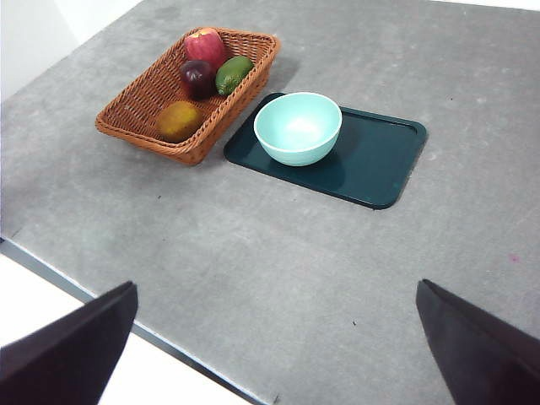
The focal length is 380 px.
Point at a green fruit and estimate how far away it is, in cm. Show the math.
Position in the image: (234, 75)
Edges: (217, 90), (246, 56)
Size in the image = √((246 − 217)² + (90 − 56)²) = 45 px
Real size ≈ 7.5 cm
Distance = focal length × real size / size in the image = 380 × 7.5 / 45 = 63.3 cm
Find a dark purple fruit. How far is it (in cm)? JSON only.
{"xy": [196, 78], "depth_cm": 62.1}
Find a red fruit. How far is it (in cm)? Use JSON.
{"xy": [204, 44], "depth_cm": 64.8}
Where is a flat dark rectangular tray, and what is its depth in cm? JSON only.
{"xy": [380, 161], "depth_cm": 52.4}
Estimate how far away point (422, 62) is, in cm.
64.8
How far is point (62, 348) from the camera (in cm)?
8.7
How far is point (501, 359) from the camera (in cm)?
8.3
